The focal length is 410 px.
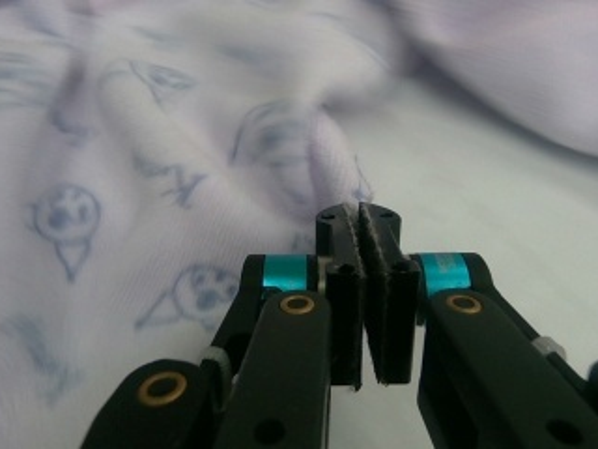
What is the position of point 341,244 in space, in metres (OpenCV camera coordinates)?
(0.009, 0.004, 0.083)

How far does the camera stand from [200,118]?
0.138m

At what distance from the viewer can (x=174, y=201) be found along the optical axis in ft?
0.375

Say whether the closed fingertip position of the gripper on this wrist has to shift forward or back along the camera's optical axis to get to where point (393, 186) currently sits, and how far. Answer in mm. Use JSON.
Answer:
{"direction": "forward", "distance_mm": 35}

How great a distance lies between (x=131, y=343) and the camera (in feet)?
0.312

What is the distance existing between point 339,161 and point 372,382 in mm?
60

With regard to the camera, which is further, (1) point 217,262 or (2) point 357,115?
(2) point 357,115

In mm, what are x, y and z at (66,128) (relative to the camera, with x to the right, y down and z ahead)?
(-74, -31, 131)

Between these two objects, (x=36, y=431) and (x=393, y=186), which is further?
(x=393, y=186)

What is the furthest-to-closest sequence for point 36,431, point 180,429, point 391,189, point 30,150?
point 391,189 > point 30,150 > point 36,431 > point 180,429

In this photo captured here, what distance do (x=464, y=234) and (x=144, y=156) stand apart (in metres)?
0.108

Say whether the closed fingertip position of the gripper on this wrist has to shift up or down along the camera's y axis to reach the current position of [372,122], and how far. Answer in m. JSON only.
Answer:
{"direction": "up", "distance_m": 0.047}

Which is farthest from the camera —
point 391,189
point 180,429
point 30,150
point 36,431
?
point 391,189

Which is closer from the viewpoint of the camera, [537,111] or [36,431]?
[36,431]

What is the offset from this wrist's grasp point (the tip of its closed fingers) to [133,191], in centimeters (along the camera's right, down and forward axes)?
(-6.0, -1.6, 0.5)

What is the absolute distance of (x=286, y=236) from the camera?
107 millimetres

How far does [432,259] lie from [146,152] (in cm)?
9.0

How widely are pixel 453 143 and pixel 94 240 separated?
0.129 metres

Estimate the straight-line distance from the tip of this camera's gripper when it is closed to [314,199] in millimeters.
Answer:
16

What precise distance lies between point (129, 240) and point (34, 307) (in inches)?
1.03

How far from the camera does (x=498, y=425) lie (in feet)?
0.158

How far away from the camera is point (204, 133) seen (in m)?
0.134

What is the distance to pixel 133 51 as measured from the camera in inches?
6.17

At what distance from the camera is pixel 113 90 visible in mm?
142

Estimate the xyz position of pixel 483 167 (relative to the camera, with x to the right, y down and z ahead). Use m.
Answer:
(0.071, -0.022, 0.153)

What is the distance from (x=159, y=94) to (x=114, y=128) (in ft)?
0.071

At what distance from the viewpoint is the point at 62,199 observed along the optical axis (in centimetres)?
11.2
